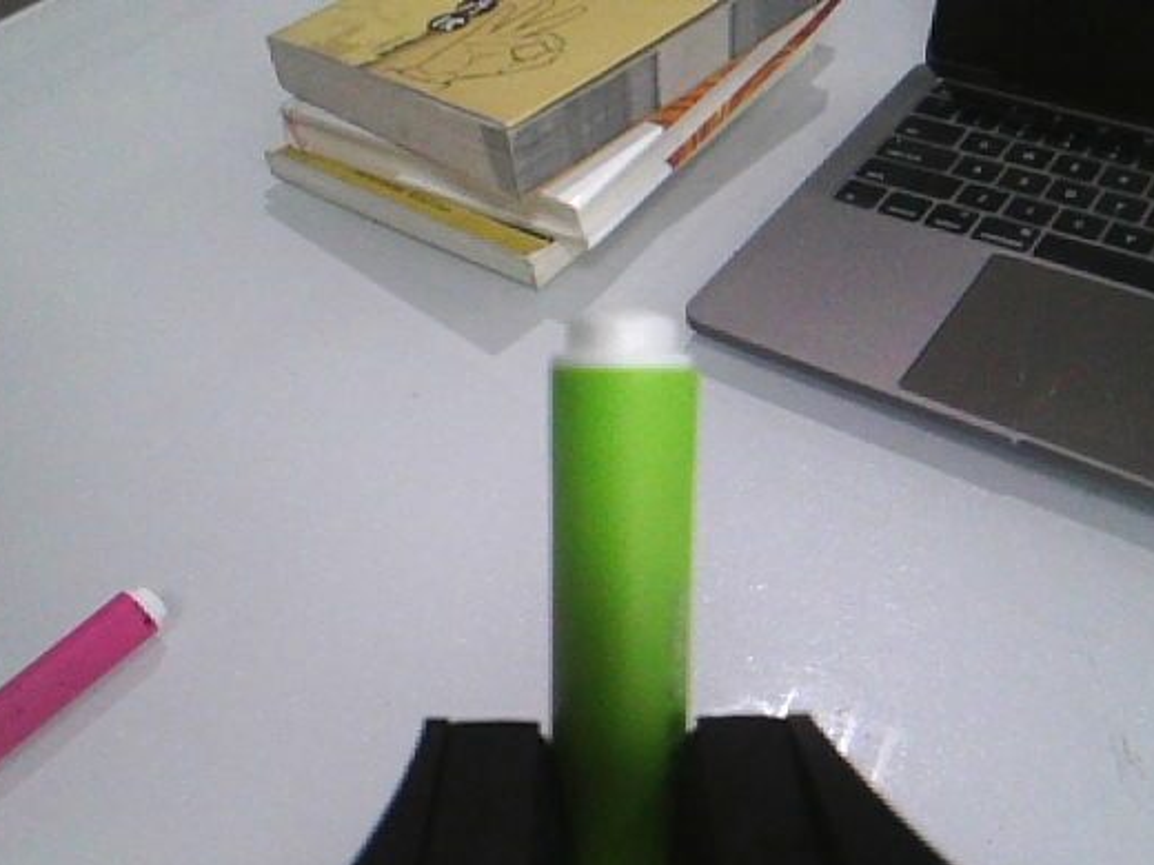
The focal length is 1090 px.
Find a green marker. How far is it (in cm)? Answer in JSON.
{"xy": [624, 378], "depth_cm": 9.7}
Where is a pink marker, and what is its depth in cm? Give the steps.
Pixel: (98, 644)
Edges: (2, 687), (35, 728)
Size in pixels = sqrt((35 - 2)^2 + (728 - 687)^2) = 53 px
Actual size ≈ 1.4 cm
Distance from the camera = focal length * actual size / size in pixels = 1090 * 1.4 / 53 = 28.8 cm
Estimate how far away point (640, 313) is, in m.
0.41
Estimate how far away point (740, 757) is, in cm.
10.5
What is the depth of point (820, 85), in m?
0.51
